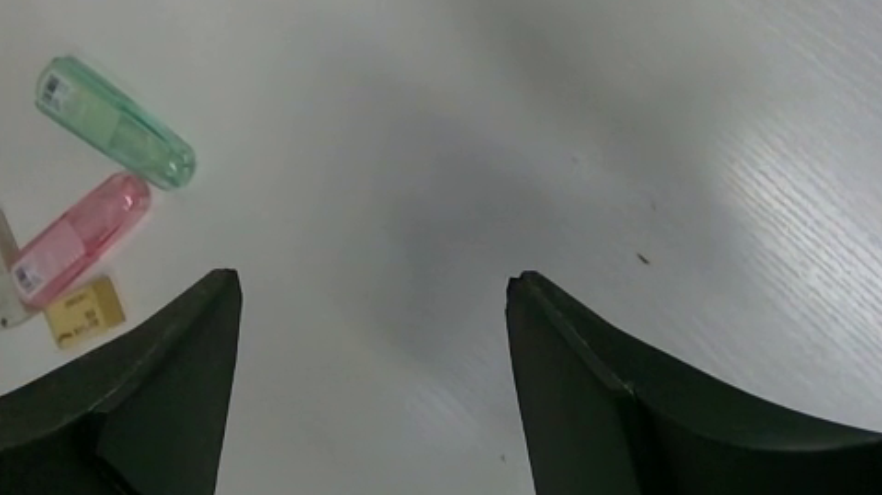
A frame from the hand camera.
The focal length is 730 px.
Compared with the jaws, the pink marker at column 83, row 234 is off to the left.
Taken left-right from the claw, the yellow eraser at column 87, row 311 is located 12.9 centimetres left.
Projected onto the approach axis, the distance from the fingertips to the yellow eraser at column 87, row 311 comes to 8.7 centimetres.
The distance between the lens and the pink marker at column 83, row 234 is 32.0 centimetres.
